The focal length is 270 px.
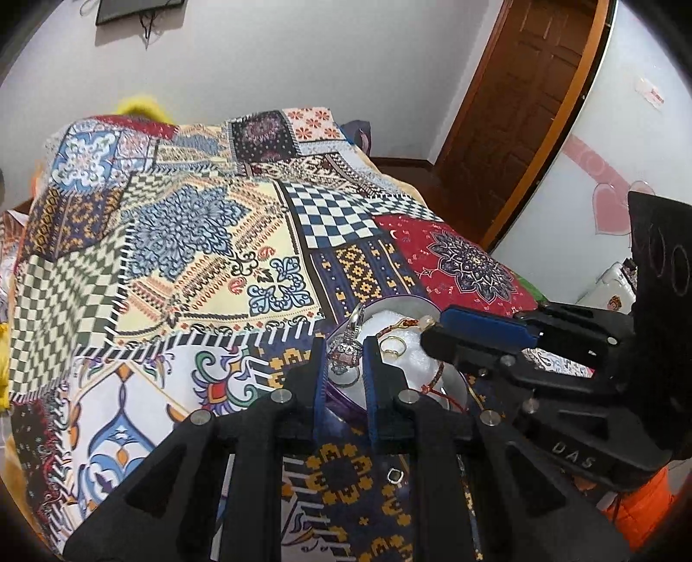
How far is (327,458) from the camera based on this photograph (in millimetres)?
133

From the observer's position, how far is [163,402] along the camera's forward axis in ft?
0.38

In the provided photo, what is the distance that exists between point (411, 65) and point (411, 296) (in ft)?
5.62

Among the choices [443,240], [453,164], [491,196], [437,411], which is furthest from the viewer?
[453,164]

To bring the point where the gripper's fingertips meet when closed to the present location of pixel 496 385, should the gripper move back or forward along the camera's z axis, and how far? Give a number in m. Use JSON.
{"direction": "back", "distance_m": 0.040}

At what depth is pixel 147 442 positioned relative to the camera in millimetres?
91

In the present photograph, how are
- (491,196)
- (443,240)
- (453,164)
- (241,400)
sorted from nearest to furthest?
(241,400) → (443,240) → (491,196) → (453,164)

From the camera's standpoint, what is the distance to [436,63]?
1.25 metres

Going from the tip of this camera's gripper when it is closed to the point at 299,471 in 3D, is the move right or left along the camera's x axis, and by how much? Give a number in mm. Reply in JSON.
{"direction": "left", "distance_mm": 27}

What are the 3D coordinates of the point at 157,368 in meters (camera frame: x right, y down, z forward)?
(-0.119, 0.056, 0.128)

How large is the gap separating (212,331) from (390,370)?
0.414ft

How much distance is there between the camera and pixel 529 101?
1087 millimetres

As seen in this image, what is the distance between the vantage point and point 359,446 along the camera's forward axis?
142 millimetres

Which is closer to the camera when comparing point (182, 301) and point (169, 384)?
point (169, 384)

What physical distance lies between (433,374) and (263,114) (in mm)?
690

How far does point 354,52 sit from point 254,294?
1.46 meters

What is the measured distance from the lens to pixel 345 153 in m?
0.56

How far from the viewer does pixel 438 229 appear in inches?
12.52

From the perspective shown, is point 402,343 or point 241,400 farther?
point 402,343

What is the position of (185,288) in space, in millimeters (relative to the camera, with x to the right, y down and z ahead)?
(-120, 7, 172)

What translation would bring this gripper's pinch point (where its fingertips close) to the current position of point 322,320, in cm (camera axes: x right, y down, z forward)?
(-1.8, -0.3, 6.8)

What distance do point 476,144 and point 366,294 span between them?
6.169 ft

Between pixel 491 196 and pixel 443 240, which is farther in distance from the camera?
pixel 491 196

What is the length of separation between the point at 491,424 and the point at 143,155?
1.737 feet

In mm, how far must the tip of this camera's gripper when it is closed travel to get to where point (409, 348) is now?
56

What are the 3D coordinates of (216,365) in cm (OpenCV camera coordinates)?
(-8.4, 5.5, 15.0)

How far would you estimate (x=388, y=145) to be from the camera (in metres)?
1.69
